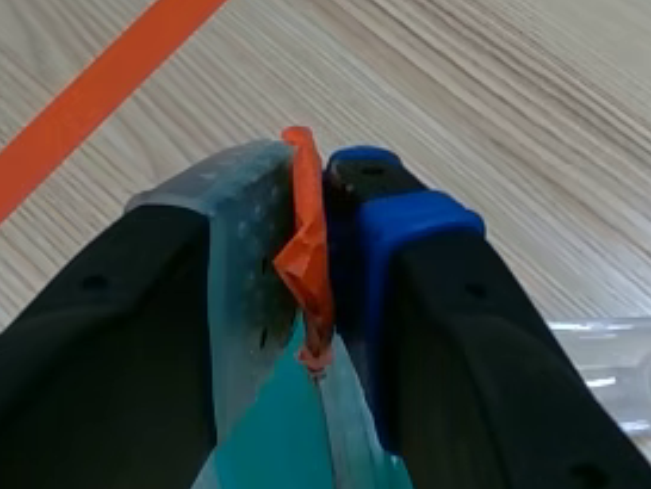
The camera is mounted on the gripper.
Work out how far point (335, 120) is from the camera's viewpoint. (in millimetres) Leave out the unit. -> 322
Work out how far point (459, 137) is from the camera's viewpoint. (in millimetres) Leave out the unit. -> 314
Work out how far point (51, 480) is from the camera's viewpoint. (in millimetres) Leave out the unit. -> 78
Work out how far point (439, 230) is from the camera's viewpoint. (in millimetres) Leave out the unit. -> 101
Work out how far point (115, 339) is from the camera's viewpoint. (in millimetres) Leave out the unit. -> 85
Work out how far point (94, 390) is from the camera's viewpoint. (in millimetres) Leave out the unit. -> 83
